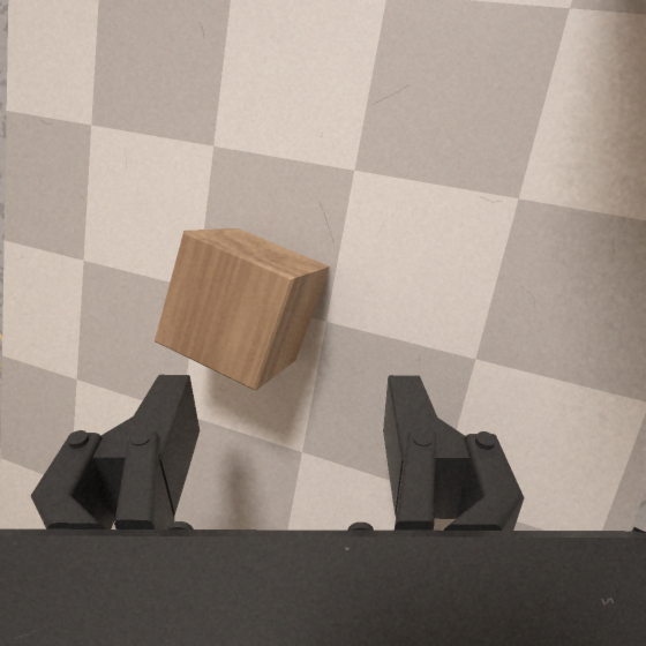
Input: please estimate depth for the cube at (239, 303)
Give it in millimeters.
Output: 145mm
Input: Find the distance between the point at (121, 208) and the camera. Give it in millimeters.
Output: 192mm
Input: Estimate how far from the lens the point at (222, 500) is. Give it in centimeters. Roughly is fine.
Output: 20cm
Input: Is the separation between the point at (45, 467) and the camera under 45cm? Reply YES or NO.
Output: YES
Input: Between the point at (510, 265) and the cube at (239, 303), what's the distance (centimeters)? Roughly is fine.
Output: 8cm
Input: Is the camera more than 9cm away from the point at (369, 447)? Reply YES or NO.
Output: YES
